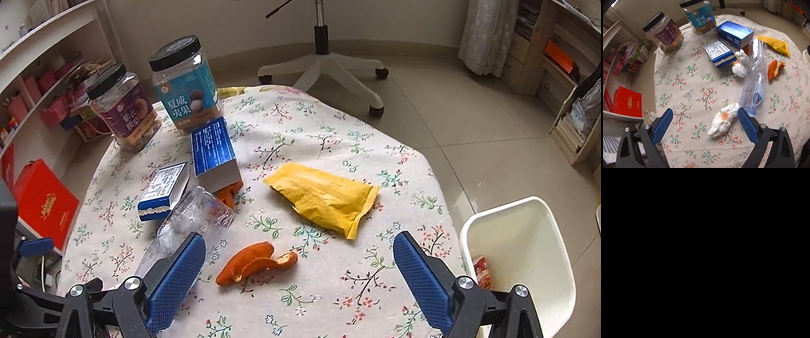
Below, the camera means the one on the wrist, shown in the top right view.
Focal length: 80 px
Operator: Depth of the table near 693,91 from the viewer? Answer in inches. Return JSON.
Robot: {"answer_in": 8.6}
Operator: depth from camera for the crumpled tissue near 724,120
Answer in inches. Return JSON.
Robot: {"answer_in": 5.7}
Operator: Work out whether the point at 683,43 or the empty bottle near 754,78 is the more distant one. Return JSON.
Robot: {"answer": "point at 683,43"}
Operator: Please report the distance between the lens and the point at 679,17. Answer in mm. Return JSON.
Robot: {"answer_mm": 805}
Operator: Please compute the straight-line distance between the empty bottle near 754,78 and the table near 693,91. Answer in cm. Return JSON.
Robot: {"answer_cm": 15.1}
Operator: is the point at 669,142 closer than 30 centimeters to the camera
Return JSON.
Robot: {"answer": true}
